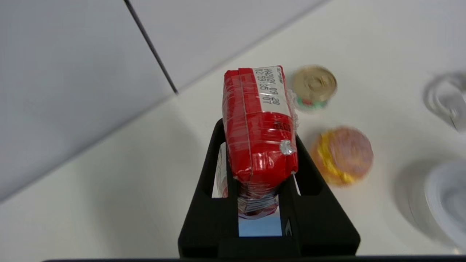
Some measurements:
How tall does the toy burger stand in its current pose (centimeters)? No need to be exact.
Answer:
6 cm
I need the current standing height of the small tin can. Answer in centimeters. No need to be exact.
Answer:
4 cm
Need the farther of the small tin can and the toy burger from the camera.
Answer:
The small tin can
